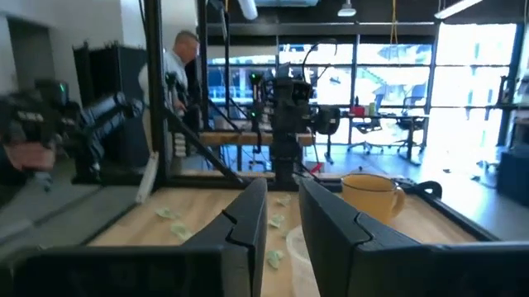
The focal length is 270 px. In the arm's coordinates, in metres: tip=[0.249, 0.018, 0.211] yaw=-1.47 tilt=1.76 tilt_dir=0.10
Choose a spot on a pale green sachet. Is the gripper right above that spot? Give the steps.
Pale green sachet: pixel (274, 255)
Where the gripper would land: below the picture
Error right in the picture ≈ 0.006 m
Error up in the picture ≈ 0.316 m
Picture right, in the arm's axes = (cos(yaw), sin(yaw)) = (cos(-1.47), sin(-1.47)) = (0.101, -0.995)
Picture up, in the arm's axes = (-sin(yaw), cos(yaw)) = (0.995, 0.101)
Move = error right · picture right + error up · picture up = 0.006 · (0.101, -0.995) + 0.316 · (0.995, 0.101) = (0.315, 0.026) m
Goal = tip + move = (0.249, 0.018) + (0.315, 0.026) = (0.564, 0.044) m
Distance to move = √(0.315² + 0.026²) = 0.316 m
Lined up (within 0.02 m)? 0.316 ≥ 0.02, so no
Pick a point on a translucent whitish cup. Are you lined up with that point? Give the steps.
Translucent whitish cup: pixel (303, 280)
Where the gripper would land: below the picture
Error right in the picture ≈ 0.036 m
Error up in the picture ≈ 0.182 m
Picture right, in the arm's axes = (cos(yaw), sin(yaw)) = (cos(-1.47), sin(-1.47)) = (0.101, -0.995)
Picture up, in the arm's axes = (-sin(yaw), cos(yaw)) = (0.995, 0.101)
Move = error right · picture right + error up · picture up = 0.036 · (0.101, -0.995) + 0.182 · (0.995, 0.101) = (0.185, -0.017) m
Goal = tip + move = (0.249, 0.018) + (0.185, -0.017) = (0.434, 0.001) m
Distance to move = √(0.185² + (-0.017)²) = 0.186 m
Lined up (within 0.02 m)? 0.186 ≥ 0.02, so no
